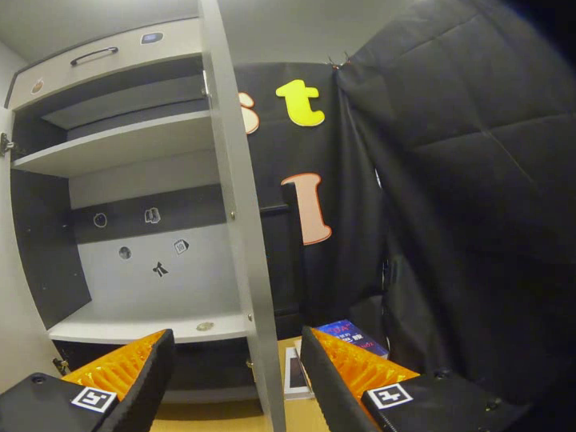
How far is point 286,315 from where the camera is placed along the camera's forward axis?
0.965 m

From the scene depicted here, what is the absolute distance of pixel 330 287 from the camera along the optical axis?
1.038 meters

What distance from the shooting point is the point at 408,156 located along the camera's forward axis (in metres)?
0.799

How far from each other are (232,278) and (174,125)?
0.447m

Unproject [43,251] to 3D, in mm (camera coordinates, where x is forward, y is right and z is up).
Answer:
(382, -553, -90)

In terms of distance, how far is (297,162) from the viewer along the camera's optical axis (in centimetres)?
100.9

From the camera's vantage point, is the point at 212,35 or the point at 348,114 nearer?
the point at 212,35

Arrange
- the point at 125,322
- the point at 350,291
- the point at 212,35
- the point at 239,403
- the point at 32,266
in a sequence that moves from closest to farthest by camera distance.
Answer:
the point at 212,35
the point at 32,266
the point at 125,322
the point at 239,403
the point at 350,291

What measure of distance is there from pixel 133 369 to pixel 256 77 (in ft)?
3.974

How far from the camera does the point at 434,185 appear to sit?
0.716m

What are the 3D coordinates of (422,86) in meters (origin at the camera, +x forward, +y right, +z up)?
(0.644, 0.461, 0.466)

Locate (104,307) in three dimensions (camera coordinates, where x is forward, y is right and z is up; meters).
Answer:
(0.528, -0.493, -0.290)

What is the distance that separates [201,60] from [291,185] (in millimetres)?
638

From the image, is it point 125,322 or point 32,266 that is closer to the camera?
point 32,266

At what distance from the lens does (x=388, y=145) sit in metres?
0.890

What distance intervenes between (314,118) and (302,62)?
15.60 inches

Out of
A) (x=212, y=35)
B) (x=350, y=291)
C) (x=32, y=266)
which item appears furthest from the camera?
(x=350, y=291)

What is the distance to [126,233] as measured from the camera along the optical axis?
1.846ft

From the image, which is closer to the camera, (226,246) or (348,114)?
(226,246)

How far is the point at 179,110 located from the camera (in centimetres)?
57.4

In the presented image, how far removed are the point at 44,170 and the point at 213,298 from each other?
572 mm

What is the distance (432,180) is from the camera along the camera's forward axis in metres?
0.722

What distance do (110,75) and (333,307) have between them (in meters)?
1.176
